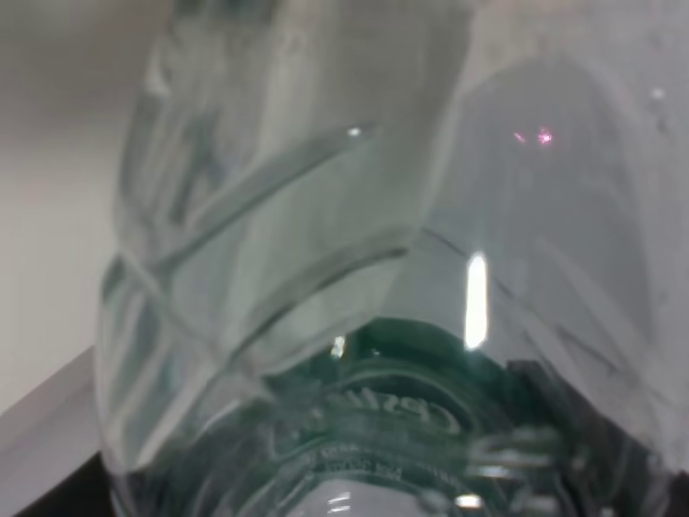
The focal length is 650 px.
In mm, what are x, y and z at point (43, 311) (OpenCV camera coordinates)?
(-103, 18, 226)

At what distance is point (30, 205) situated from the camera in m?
0.199

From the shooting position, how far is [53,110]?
0.189 metres

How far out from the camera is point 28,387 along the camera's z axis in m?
0.235

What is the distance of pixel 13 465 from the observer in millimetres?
231

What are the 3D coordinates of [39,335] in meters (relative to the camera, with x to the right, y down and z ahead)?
(-0.107, 0.026, 0.229)

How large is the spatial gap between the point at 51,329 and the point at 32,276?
0.088ft

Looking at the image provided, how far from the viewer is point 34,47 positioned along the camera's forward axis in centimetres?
17.5

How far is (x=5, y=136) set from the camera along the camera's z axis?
18.0 centimetres

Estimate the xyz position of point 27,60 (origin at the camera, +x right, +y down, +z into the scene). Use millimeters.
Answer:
(-84, -52, 174)

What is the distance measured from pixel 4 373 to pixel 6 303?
0.101 feet

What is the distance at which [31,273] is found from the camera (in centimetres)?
21.2

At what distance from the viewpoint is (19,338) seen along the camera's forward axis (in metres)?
0.223

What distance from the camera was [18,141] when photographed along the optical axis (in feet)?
0.606

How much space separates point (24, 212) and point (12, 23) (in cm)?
5.7
